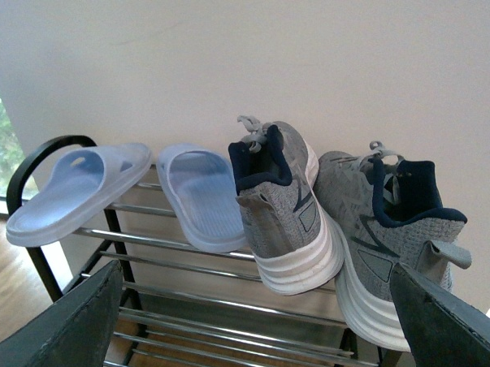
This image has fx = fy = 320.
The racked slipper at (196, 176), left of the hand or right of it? left
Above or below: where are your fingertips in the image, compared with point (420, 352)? above
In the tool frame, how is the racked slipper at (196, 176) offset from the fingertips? 57 mm to the left; 133 mm down; 337 mm forward
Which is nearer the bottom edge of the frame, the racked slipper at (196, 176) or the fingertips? the fingertips
